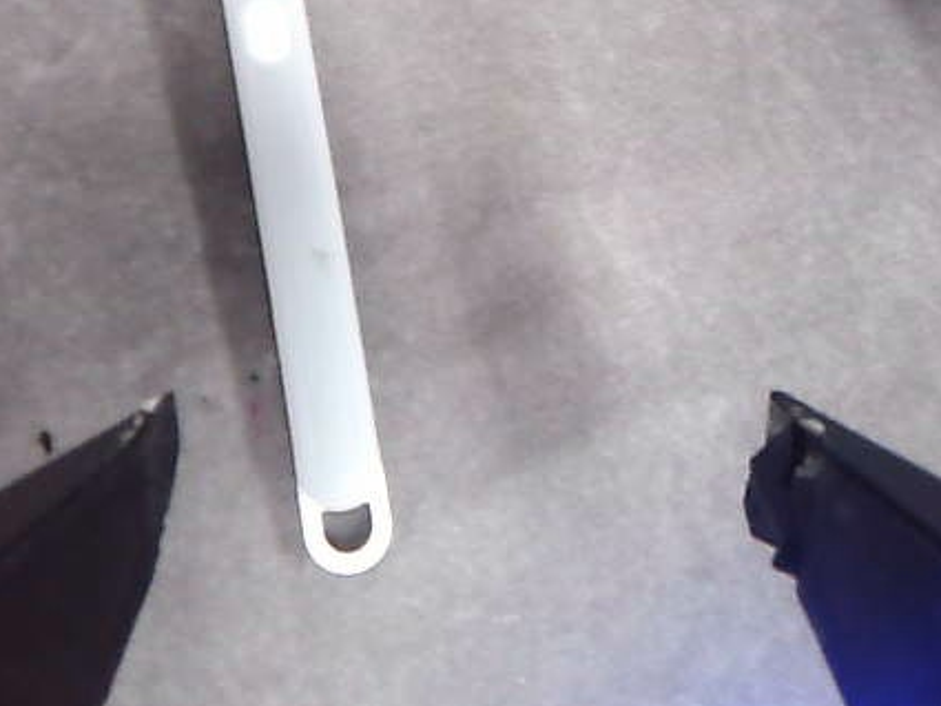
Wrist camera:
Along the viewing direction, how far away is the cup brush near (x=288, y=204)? 9.2 inches
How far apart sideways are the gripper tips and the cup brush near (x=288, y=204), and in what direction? 1.7 inches left
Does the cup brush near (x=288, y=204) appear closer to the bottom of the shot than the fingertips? no
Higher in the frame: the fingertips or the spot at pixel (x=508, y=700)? the fingertips
